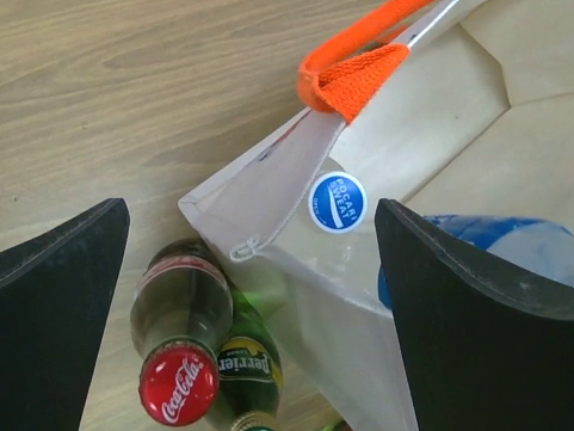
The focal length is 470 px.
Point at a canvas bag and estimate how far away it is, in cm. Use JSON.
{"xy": [510, 114], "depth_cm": 45.3}
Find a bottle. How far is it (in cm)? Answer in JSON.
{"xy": [180, 318], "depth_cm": 20.5}
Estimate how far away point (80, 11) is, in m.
0.41
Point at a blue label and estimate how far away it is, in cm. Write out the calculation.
Position in the image: (337, 195)
Endpoints: (338, 172), (338, 232)
Apparent size = 232 - 172 = 60 px
Actual size ≈ 2.7 cm
Distance from the camera = focal length * actual size / apparent size = 470 * 2.7 / 60 = 21.1 cm
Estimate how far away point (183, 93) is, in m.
0.42
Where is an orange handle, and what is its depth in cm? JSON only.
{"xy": [332, 84], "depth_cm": 17.3}
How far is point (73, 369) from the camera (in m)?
0.11
